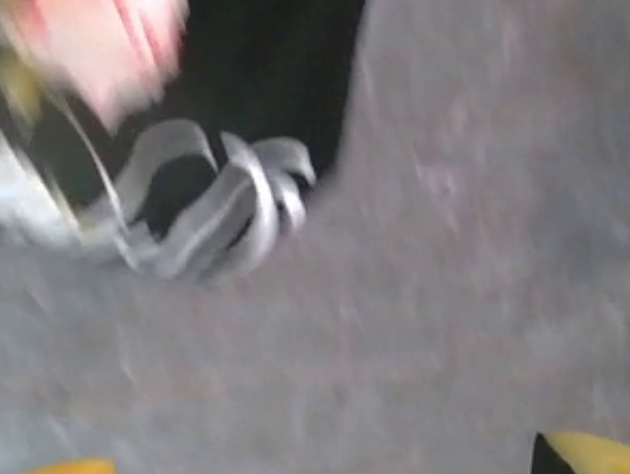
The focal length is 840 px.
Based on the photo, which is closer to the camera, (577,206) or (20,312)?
(20,312)

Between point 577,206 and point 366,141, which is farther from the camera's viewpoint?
point 577,206

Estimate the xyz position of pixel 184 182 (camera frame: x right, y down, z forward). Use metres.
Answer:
(-0.036, -0.015, 0.232)

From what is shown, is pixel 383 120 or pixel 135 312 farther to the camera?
pixel 383 120

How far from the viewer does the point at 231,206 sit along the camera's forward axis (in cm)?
24.3

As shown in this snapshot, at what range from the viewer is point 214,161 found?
236 mm

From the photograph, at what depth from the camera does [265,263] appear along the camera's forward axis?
317mm

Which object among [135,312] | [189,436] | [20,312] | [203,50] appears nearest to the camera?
[203,50]

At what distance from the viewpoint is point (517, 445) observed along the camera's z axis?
467mm

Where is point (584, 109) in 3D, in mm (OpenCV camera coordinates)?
(132, -62, 407)

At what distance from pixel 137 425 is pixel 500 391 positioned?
0.208 metres

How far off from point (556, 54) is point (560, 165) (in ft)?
0.188

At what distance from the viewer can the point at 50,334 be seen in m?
0.274

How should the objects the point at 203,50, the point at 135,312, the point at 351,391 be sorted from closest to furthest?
the point at 203,50 < the point at 135,312 < the point at 351,391

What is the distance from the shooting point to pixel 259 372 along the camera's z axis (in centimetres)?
33.4

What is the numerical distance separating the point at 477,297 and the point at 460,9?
5.51 inches

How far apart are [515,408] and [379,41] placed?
0.231m

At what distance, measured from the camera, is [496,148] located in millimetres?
375

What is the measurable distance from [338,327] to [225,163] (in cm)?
13.3

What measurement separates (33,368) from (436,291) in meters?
0.183

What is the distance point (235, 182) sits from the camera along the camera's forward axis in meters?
0.242

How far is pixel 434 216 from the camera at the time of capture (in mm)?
365

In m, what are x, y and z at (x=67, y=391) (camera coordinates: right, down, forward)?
(-0.083, 0.051, 0.284)
